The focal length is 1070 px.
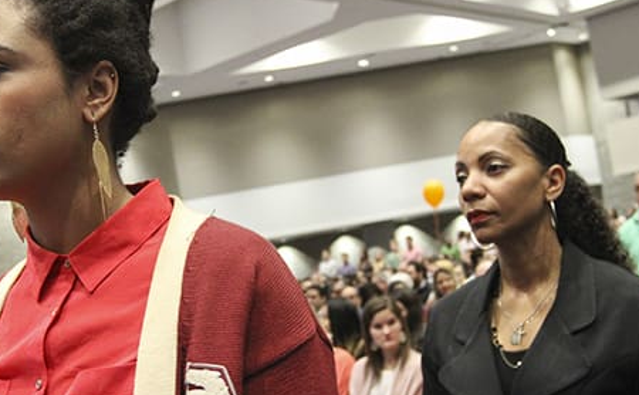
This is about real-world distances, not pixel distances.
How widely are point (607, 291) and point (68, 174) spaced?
4.69 ft

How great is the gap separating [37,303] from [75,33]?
1.17ft

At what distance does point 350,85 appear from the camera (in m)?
20.1

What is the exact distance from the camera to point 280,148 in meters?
19.9

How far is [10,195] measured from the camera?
1.33 meters

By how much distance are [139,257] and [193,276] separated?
10 cm

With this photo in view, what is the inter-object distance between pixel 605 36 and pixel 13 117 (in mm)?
15596

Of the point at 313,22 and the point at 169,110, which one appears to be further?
the point at 169,110

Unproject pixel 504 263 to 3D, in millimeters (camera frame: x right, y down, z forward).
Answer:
(445, 159, 2575)

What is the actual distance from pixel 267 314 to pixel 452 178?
19.1m

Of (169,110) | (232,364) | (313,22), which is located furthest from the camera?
(169,110)

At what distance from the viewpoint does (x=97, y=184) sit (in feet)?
4.54

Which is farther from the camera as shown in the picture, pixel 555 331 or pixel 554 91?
pixel 554 91

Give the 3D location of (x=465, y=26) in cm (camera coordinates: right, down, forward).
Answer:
(234, -275, 1731)

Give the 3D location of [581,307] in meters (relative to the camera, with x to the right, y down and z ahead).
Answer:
(0.58, 0.24, 2.38)

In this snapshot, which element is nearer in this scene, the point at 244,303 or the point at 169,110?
the point at 244,303

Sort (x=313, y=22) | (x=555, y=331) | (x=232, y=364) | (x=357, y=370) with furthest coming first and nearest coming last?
1. (x=313, y=22)
2. (x=357, y=370)
3. (x=555, y=331)
4. (x=232, y=364)

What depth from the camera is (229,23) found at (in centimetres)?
1454

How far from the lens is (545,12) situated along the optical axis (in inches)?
619

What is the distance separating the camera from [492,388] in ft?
7.75

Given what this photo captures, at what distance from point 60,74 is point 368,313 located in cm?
443

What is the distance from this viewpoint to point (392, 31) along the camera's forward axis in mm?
17265

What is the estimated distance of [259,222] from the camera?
19.5 meters
